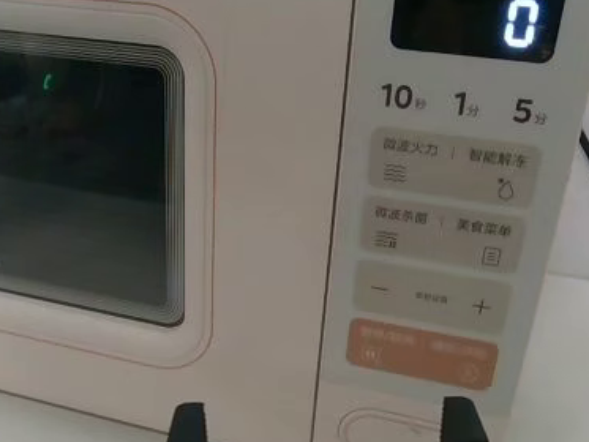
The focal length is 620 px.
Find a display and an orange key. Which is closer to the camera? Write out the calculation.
Display: pixel (477, 19), depth ≈ 19.9 cm
Orange key: pixel (422, 349), depth ≈ 24.6 cm
Comparison: 19.9 < 24.6
Answer: display
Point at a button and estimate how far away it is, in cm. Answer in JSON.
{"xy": [405, 434], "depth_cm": 26.3}
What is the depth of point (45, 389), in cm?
30.9
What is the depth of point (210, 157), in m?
0.24
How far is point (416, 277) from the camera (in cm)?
23.6
